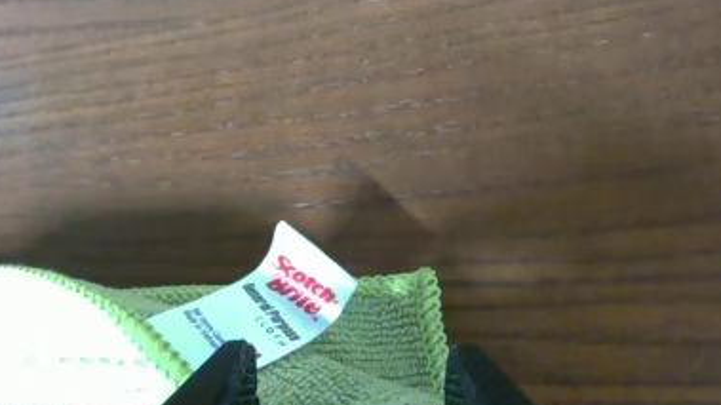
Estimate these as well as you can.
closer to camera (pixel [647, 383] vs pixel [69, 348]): pixel [647, 383]
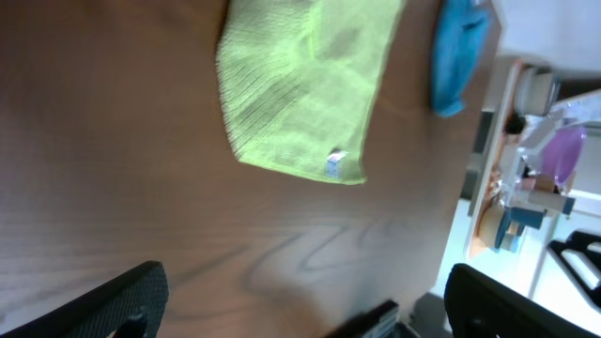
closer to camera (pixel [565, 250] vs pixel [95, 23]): pixel [95, 23]
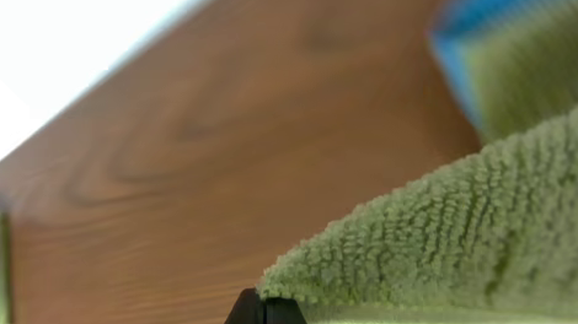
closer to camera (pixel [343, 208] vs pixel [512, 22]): pixel [512, 22]
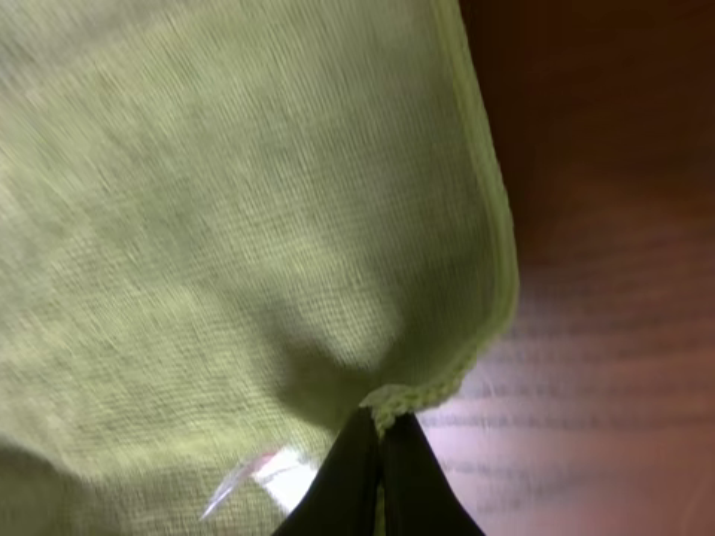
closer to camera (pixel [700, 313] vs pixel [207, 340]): pixel [700, 313]
